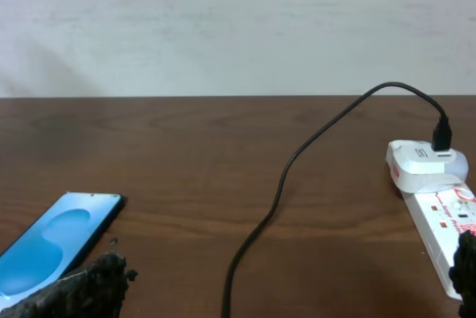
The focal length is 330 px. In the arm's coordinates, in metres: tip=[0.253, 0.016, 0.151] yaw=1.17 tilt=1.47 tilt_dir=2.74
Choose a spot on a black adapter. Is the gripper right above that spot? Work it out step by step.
Black adapter: at (441, 135)
Where the gripper would land: below the image
Gap right in the image ≈ 0.159 m
Gap up in the image ≈ 0.224 m
Image right, in the arm's axes = (cos(yaw), sin(yaw)) = (cos(1.17), sin(1.17)) = (0.390, 0.921)
Image up, in the arm's axes = (-sin(yaw), cos(yaw)) = (-0.921, 0.390)
Move = gap right · image right + gap up · image up = 0.159 · (0.390, 0.921) + 0.224 · (-0.921, 0.390) = (-0.144, 0.234) m
New position = tip + move = (0.253, 0.016) + (-0.144, 0.234) = (0.109, 0.250) m
Length of the move = √((-0.144)² + 0.234²) = 0.275 m
Lined up (within 0.02 m)? 0.275 ≥ 0.02, so no
